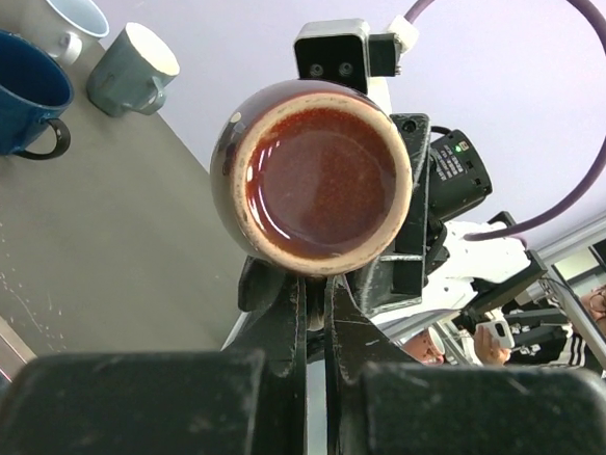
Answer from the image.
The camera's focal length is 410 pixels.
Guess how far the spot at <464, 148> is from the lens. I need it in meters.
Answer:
0.29 meters
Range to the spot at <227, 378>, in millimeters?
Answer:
33 millimeters
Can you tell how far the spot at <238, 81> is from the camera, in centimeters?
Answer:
71 centimeters
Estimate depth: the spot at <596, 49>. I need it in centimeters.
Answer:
60 centimeters
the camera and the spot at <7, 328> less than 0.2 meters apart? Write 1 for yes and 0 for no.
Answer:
0
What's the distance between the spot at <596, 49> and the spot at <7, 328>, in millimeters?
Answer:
811 millimeters
